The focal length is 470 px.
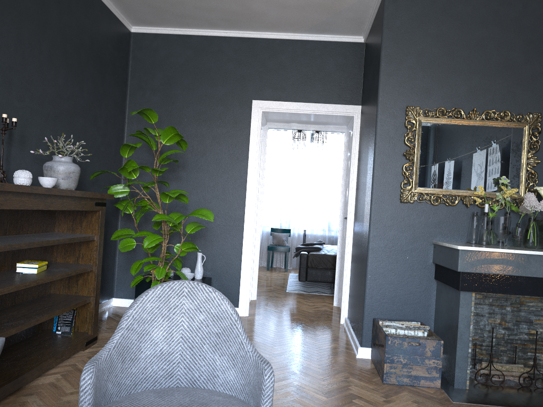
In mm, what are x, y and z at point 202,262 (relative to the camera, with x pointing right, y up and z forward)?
(-736, -544, 5003)

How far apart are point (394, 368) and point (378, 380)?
16cm

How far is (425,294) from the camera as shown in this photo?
3746 mm

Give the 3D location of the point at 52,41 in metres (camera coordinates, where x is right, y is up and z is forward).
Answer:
(-1.65, 1.28, 3.54)

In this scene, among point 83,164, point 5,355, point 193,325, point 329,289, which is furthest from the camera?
point 329,289

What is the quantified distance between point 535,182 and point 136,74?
3.98 meters

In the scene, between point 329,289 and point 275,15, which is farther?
point 329,289

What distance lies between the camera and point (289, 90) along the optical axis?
4961mm

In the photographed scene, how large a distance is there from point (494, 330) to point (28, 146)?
374 centimetres

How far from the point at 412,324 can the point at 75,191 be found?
2.56 meters

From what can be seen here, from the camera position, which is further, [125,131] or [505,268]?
[125,131]

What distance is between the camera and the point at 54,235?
3337mm

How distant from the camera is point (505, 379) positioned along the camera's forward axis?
335cm

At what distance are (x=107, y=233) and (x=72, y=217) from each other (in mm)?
1151

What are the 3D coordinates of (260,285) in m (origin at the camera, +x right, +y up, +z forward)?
(-0.16, -1.12, 7.03)

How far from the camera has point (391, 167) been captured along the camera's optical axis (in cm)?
377

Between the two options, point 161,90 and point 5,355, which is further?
point 161,90

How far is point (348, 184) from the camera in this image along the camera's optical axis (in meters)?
5.76

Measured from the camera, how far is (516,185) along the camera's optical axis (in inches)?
145

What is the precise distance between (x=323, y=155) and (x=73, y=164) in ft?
21.9

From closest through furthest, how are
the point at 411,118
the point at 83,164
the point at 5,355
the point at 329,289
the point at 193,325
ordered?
the point at 193,325
the point at 5,355
the point at 411,118
the point at 83,164
the point at 329,289

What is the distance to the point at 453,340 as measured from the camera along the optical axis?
3.26m

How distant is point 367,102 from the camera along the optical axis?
4.43 meters
